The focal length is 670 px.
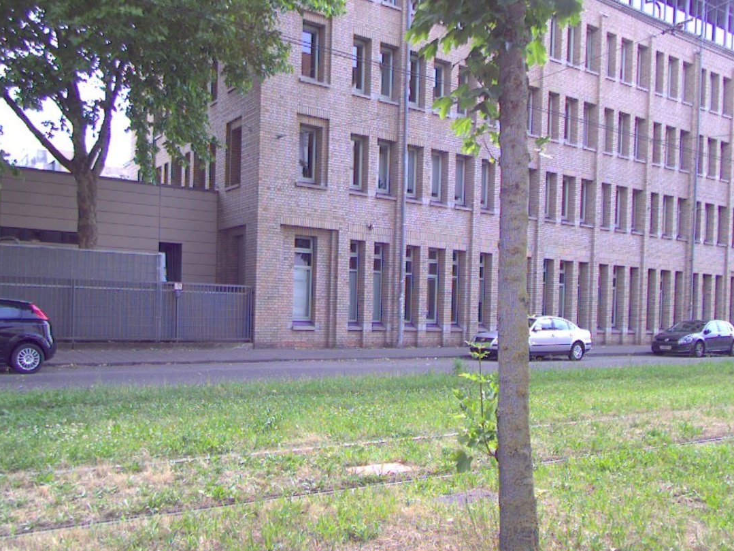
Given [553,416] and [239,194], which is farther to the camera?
[239,194]

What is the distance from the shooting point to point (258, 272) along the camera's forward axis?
21044 mm

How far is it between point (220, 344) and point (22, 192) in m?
7.57

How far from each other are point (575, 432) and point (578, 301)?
24405 mm

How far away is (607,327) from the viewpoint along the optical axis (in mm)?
32083

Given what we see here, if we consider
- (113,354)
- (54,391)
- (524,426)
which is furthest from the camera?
(113,354)

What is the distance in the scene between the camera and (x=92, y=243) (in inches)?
744

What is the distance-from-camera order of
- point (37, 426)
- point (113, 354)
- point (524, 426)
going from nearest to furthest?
1. point (37, 426)
2. point (524, 426)
3. point (113, 354)

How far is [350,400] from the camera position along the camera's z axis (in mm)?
9688

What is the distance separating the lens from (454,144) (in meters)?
3.45

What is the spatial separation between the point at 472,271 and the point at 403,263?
4023mm

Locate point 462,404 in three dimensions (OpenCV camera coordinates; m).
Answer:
(0.50, 0.67, 3.62)

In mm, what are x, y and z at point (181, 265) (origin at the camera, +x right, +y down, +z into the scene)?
(-6429, -353, 22837)

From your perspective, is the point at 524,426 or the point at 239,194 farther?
the point at 239,194

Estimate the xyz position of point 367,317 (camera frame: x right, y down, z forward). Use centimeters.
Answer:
(-1, 143, 2381)

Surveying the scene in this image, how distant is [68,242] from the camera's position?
20.5 metres

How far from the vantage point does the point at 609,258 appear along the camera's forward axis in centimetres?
3212

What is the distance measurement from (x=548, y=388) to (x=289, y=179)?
12778 mm

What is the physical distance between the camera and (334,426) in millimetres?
7388

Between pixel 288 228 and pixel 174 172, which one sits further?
pixel 174 172

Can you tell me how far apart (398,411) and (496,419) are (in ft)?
4.07

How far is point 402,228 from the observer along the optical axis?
2480cm

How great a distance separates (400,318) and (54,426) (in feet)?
61.1
